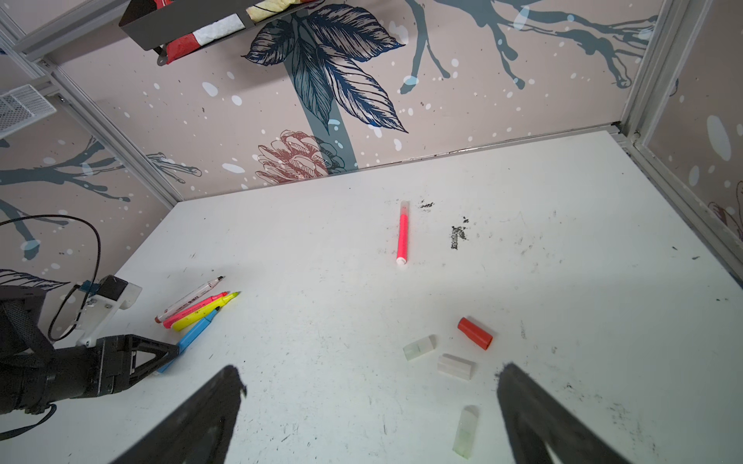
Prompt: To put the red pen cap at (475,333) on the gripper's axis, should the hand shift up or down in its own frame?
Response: down

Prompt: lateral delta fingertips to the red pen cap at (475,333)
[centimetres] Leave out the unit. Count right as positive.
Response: 12.8

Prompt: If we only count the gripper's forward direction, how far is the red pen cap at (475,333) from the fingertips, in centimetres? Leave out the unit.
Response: 16.2

